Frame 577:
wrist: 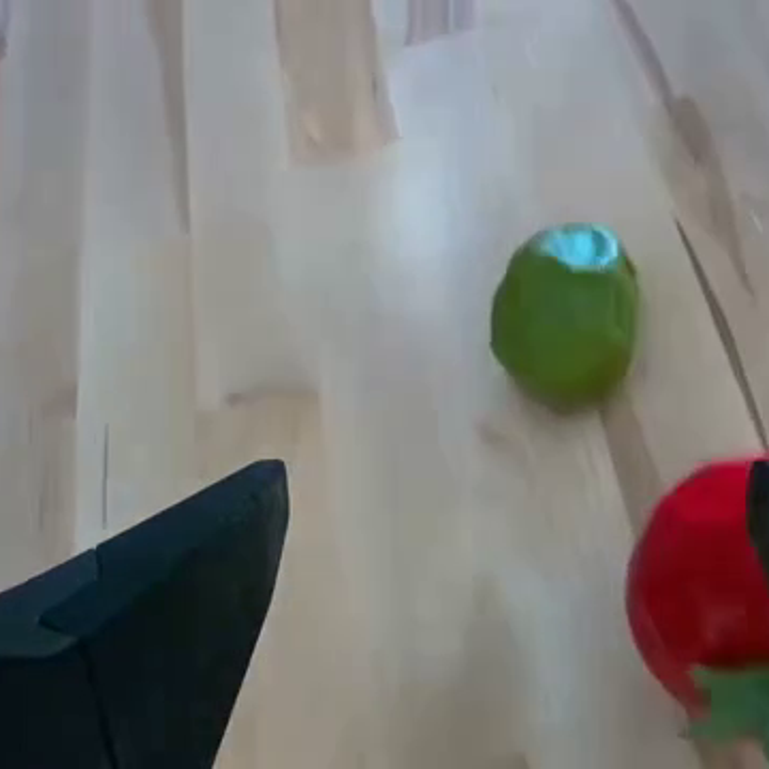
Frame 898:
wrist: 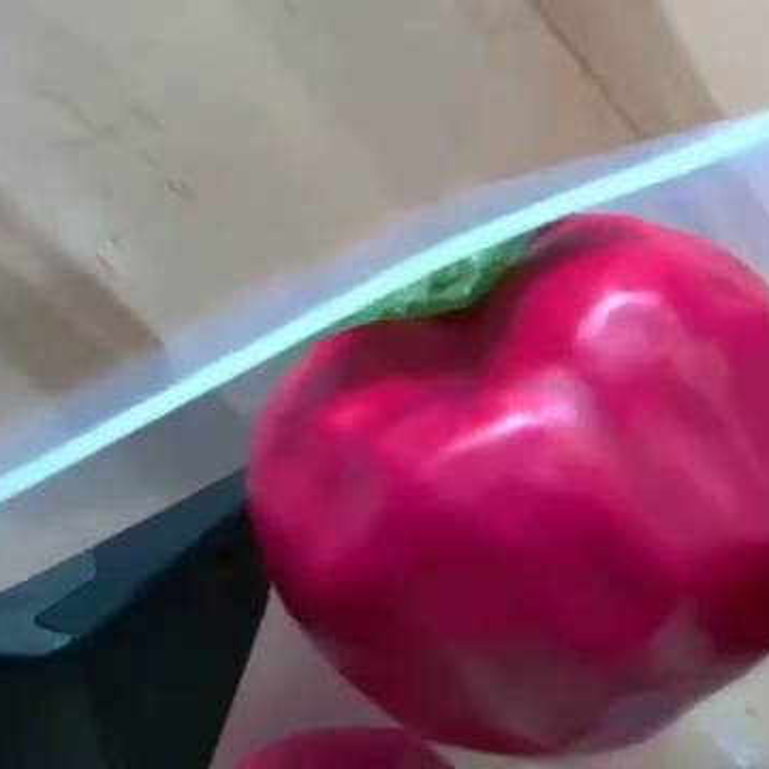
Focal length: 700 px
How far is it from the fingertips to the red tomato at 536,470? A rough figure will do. About 4 centimeters
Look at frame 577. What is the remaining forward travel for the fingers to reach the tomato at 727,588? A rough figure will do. About 2 centimeters
